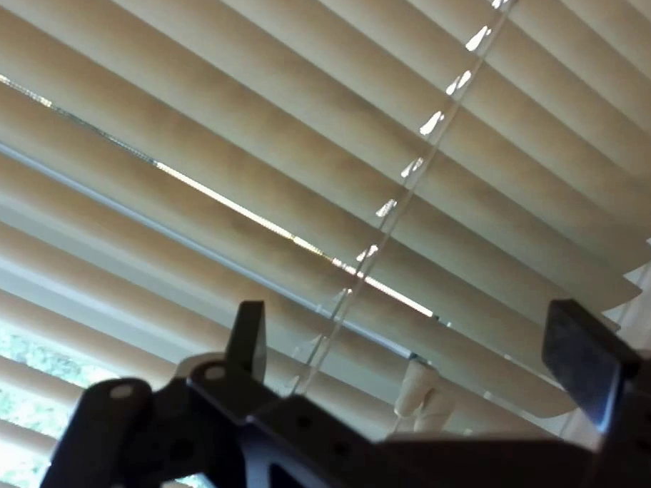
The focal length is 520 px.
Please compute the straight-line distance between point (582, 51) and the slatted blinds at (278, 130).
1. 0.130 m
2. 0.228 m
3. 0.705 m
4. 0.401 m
1

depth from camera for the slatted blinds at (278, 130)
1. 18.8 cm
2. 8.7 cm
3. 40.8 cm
1

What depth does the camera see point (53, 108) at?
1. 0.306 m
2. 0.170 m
2

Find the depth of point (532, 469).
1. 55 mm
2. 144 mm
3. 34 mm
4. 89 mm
4

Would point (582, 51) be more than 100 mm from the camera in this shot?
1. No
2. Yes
2

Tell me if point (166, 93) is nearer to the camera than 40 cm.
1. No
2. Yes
2

